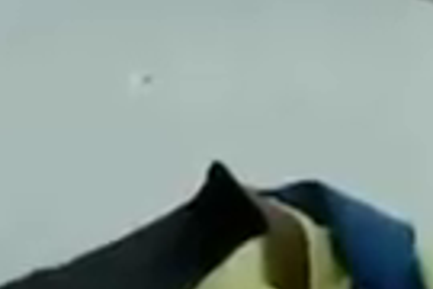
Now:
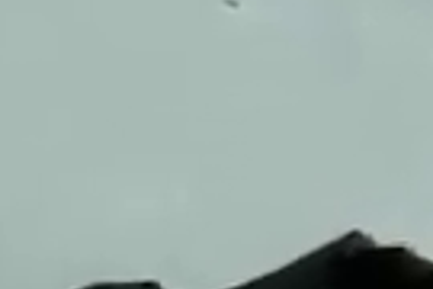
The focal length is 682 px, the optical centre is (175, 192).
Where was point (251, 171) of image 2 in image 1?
[154, 173]
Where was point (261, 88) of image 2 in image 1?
[165, 125]
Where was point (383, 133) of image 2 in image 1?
[261, 132]
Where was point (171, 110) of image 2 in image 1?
[99, 151]
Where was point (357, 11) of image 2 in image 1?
[254, 57]
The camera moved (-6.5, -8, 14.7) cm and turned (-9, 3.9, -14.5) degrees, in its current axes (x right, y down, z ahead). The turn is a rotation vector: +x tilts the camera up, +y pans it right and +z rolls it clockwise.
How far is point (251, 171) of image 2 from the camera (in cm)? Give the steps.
Same point in image 1: (154, 173)
Lens distortion: small
Corrected for the turn = (154, 173) rotated by (9, -3.9, 14.5) degrees = (126, 54)
Parallax in x = 126 - 251 = -125 px
Pixels from centre = 126 - 175 = -49 px
Depth = (focal length × move right - pixels from centre × move ahead) / parallax = (682 × (-6.5) - (-49) × 14.7) / (-125) = (-4433 - (-720.3)) / (-125) = -3712.7 / (-125) = 29.7 cm
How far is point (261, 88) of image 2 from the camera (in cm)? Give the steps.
Same point in image 1: (165, 125)
Lens distortion: small
Corrected for the turn = (165, 125) rotated by (9, -3.9, 14.5) degrees = (149, 9)
Parallax in x = 149 - 261 = -112 px
Pixels from centre = 149 - 175 = -26 px
Depth = (focal length × move right - pixels from centre × move ahead) / parallax = (682 × (-6.5) - (-26) × 14.7) / (-112) = (-4433 - (-382.2)) / (-112) = -4050.8 / (-112) = 36.2 cm
